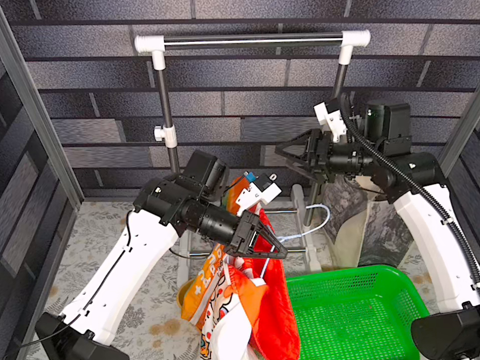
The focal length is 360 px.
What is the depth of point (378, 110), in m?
0.575
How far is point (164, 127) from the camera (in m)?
0.807
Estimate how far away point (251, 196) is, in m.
0.630
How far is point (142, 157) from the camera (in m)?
1.151
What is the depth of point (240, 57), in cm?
92.2
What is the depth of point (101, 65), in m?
0.921
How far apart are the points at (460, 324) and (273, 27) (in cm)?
75.0
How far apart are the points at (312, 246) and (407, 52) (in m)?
0.556
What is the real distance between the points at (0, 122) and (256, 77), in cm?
64.0
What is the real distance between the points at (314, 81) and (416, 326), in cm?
68.5
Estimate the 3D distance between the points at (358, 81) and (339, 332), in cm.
66.3
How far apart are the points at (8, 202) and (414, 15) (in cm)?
106.6
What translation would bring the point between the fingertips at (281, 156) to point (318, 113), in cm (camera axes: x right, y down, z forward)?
6.5, -7.5, -3.1
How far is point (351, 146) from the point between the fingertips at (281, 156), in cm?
13.6
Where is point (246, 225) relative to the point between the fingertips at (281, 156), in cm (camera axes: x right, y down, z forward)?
-7.5, 13.8, -14.1
